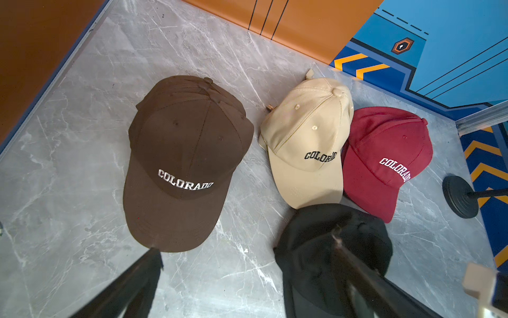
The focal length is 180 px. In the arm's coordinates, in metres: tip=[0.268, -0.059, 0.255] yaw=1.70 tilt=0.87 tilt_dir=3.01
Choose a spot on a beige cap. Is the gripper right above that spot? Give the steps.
Beige cap: pixel (304, 135)
Where the gripper would land: (208, 237)
Gap right in the image ≈ 0.145 m
Gap up in the image ≈ 0.157 m
Image right, in the arm's axes = (cos(yaw), sin(yaw)) = (cos(1.70), sin(1.70)) = (-0.129, 0.992)
Image up, in the arm's axes = (-sin(yaw), cos(yaw)) = (-0.992, -0.129)
Move = gap right × image right + gap up × image up = 0.145 × (-0.129, 0.992) + 0.157 × (-0.992, -0.129) = (-0.174, 0.124) m
New position = tip + move = (0.268, -0.059) + (-0.174, 0.124) = (0.094, 0.065) m
Length of the move = √((-0.174)² + 0.124²) = 0.214 m
Lined up (within 0.02 m)? 0.214 ≥ 0.02, so no
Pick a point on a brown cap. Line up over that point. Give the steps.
Brown cap: pixel (191, 130)
Where the gripper would land: (208, 237)
Gap right in the image ≈ -0.042 m
Gap up in the image ≈ 0.121 m
Image right, in the arm's axes = (cos(yaw), sin(yaw)) = (cos(1.70), sin(1.70)) = (-0.129, 0.992)
Image up, in the arm's axes = (-sin(yaw), cos(yaw)) = (-0.992, -0.129)
Move = gap right × image right + gap up × image up = -0.042 × (-0.129, 0.992) + 0.121 × (-0.992, -0.129) = (-0.115, -0.057) m
New position = tip + move = (0.268, -0.059) + (-0.115, -0.057) = (0.153, -0.116) m
Length of the move = √((-0.115)² + (-0.057)²) = 0.128 m
Already lined up (within 0.02 m)? 0.128 ≥ 0.02, so no
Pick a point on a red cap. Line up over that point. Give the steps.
Red cap: pixel (387, 151)
Where the gripper would land: (208, 237)
Gap right in the image ≈ 0.358 m
Gap up in the image ≈ 0.155 m
Image right, in the arm's axes = (cos(yaw), sin(yaw)) = (cos(1.70), sin(1.70)) = (-0.129, 0.992)
Image up, in the arm's axes = (-sin(yaw), cos(yaw)) = (-0.992, -0.129)
Move = gap right × image right + gap up × image up = 0.358 × (-0.129, 0.992) + 0.155 × (-0.992, -0.129) = (-0.200, 0.335) m
New position = tip + move = (0.268, -0.059) + (-0.200, 0.335) = (0.068, 0.276) m
Length of the move = √((-0.200)² + 0.335²) = 0.390 m
Already lined up (within 0.02 m)? 0.390 ≥ 0.02, so no
